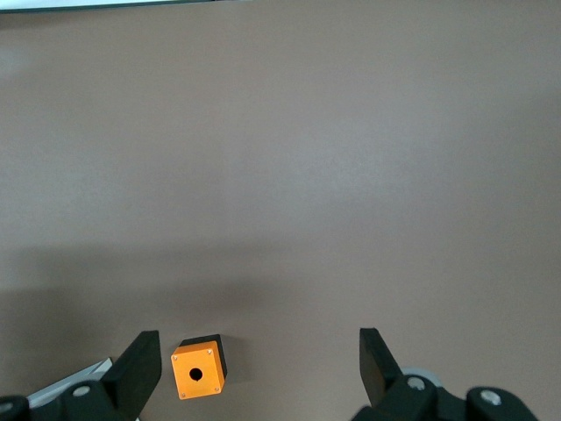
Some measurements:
Where along the depth axis is pixel (x=166, y=339), counting from the camera? Answer: 62.5 cm
From where this photo was taken, how far away is the orange cube at (x=199, y=369)? Write "missing" for anything that's not in the picture. Answer: 57.6 cm
